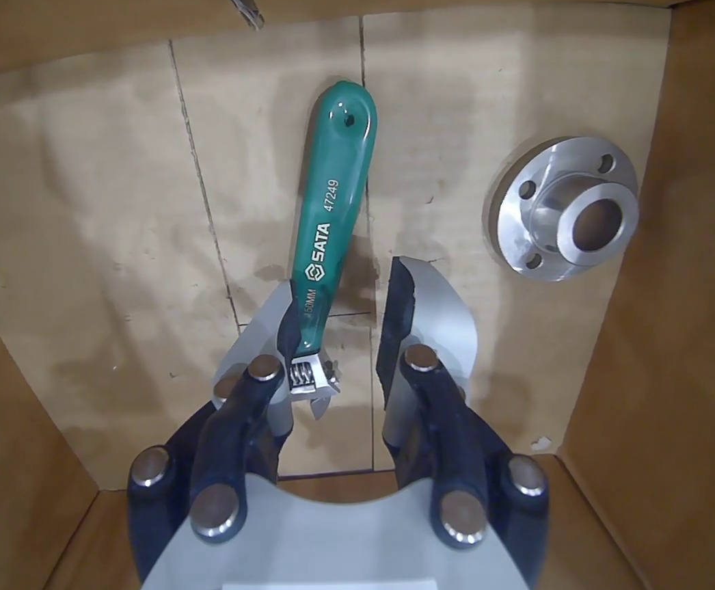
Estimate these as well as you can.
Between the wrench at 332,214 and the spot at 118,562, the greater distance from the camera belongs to the spot at 118,562.
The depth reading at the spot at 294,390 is 15 centimetres.
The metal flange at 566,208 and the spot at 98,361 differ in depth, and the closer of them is the metal flange at 566,208.
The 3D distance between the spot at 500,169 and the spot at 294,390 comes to 13 centimetres.
